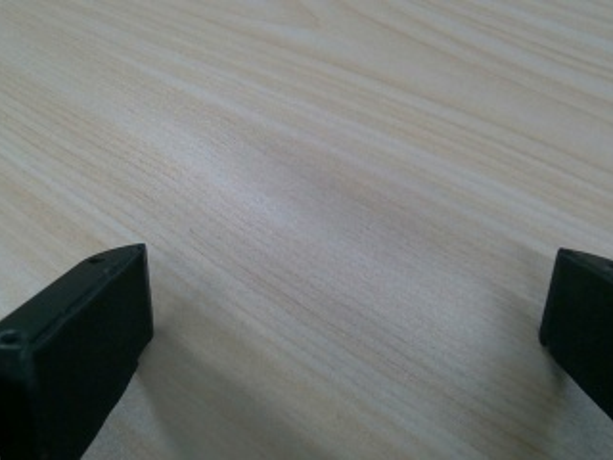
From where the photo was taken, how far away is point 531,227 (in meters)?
0.112

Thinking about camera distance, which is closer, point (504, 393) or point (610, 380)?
point (610, 380)

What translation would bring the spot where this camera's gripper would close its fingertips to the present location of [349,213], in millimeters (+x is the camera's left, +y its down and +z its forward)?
(-4, -11, 1)

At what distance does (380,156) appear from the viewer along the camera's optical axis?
122mm

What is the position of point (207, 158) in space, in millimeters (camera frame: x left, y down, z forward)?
(29, -21, 122)

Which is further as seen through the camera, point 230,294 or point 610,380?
point 230,294

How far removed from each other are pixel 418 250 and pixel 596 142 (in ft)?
0.220

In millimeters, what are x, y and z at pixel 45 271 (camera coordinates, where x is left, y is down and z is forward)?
(67, 11, 106)

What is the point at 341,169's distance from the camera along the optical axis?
12.0 centimetres

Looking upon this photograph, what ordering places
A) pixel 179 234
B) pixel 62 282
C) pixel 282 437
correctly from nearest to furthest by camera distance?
1. pixel 62 282
2. pixel 282 437
3. pixel 179 234

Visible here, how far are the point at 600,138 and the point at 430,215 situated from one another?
6.0cm

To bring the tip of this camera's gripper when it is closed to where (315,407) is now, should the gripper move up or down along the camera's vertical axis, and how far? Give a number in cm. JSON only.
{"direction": "down", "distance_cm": 3.2}

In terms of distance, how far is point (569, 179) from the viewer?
118mm

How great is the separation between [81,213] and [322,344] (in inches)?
2.92

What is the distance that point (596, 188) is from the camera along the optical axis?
11.6cm

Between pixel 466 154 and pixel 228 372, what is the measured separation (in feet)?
0.293

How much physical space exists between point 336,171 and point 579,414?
0.082 metres

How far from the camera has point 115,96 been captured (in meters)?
0.133

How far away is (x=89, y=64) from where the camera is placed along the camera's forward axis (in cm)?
13.9

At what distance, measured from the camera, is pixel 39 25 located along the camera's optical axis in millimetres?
148

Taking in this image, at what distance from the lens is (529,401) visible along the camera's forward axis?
9.3 centimetres

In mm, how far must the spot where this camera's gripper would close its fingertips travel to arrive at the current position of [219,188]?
38

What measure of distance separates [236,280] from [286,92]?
0.211ft

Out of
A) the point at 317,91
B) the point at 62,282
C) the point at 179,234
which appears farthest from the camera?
the point at 317,91

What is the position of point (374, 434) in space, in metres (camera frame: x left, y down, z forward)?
(-0.015, 0.044, 0.089)

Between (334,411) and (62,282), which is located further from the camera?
(334,411)

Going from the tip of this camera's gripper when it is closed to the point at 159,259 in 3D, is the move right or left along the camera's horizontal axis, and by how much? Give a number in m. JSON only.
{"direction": "left", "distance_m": 0.046}
